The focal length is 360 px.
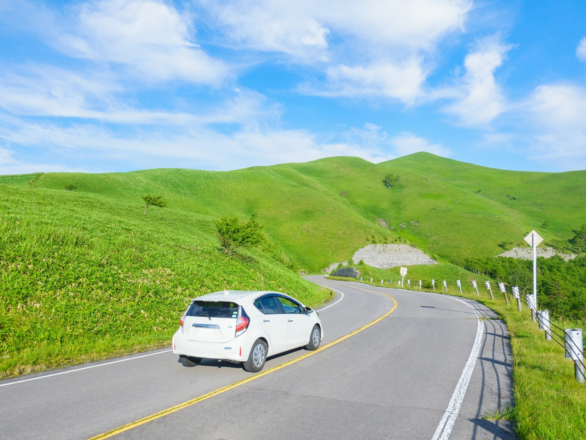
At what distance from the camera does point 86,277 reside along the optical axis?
11540mm

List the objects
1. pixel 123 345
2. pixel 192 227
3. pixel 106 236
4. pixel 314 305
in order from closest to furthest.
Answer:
pixel 123 345, pixel 106 236, pixel 314 305, pixel 192 227

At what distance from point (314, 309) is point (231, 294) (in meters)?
11.8

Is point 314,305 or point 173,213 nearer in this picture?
point 314,305

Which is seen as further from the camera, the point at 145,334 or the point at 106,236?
the point at 106,236

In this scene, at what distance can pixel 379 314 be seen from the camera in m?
16.3

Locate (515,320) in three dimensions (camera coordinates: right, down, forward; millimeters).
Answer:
(8355, 3783, 13377)

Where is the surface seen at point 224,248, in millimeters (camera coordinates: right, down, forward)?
(-4457, 1890, 23436)

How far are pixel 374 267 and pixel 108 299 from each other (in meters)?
66.2

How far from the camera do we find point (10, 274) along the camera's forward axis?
9.91 metres

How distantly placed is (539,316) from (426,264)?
7037 cm

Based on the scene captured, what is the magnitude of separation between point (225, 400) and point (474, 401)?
3969mm

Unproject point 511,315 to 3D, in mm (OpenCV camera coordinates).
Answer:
(8945, 3927, 14570)

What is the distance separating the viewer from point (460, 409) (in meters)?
5.40

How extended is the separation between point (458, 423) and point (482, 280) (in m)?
76.5

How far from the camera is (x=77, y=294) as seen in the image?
10.7 meters

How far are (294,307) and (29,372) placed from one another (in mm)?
5846

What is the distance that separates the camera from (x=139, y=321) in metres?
11.1

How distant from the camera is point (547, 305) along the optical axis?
1863 inches

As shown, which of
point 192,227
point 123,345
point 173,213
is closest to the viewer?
point 123,345

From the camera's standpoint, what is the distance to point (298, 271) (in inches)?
2379

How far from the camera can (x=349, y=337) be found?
11.2m

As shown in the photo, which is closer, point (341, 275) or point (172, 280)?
point (172, 280)
